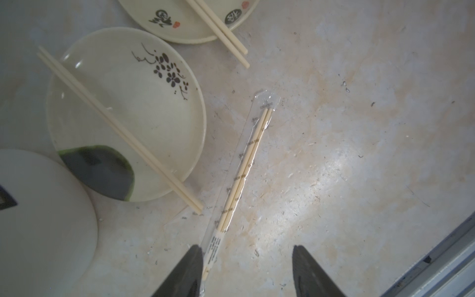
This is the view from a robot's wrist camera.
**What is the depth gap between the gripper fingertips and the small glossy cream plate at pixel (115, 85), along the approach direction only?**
10.8cm or so.

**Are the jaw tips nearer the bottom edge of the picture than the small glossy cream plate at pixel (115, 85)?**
Yes.

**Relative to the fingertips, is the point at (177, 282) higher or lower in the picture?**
The point at (177, 282) is lower in the picture.

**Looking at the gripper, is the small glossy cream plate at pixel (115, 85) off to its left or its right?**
That's left.

